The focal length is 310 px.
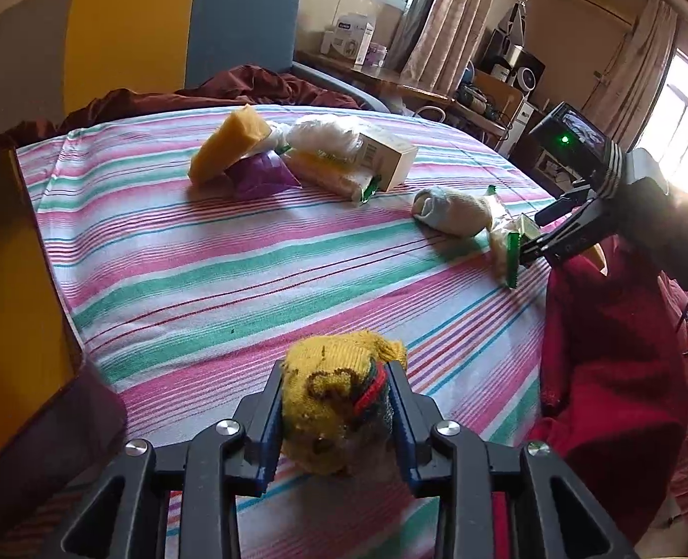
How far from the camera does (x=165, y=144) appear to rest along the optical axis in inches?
10.95

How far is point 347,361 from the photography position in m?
0.100

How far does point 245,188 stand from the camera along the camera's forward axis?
23.0 centimetres

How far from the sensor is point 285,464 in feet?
0.390

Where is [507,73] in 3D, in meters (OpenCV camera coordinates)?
(1.233, -1.547, 1.708)

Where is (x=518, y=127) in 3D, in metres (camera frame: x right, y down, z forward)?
(1.313, -1.142, 1.857)

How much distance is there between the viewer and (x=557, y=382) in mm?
184

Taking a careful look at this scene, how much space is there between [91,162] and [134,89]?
0.641m

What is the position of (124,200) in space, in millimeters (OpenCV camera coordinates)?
(-177, -65, 199)

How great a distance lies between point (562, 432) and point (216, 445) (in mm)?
205

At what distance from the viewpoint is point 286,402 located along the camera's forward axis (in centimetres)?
9.4

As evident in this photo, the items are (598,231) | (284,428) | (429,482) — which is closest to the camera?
(429,482)

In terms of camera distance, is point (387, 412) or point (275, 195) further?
point (275, 195)

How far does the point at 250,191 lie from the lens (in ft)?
0.764

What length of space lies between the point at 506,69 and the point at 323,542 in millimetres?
2634

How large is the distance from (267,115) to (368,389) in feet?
1.439

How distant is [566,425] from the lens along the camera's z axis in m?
0.152

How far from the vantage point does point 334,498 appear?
0.372 ft

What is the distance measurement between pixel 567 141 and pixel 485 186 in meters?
0.311

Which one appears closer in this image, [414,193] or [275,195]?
[275,195]

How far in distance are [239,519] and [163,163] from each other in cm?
29.7

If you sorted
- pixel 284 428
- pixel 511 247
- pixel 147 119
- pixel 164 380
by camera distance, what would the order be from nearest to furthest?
pixel 284 428, pixel 164 380, pixel 511 247, pixel 147 119

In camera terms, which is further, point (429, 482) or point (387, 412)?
point (387, 412)
